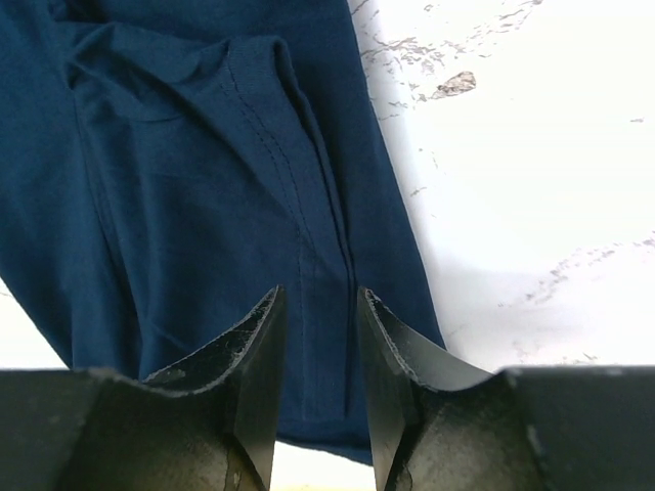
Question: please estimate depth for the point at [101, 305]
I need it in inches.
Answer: 7.8 inches

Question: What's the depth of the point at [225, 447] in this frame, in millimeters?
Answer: 63 millimeters

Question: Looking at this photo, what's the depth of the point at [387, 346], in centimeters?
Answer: 9.3 centimeters

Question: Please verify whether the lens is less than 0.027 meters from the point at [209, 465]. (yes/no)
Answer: no

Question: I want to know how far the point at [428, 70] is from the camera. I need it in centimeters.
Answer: 14.1 centimeters

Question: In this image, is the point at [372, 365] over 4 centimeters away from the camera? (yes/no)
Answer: yes

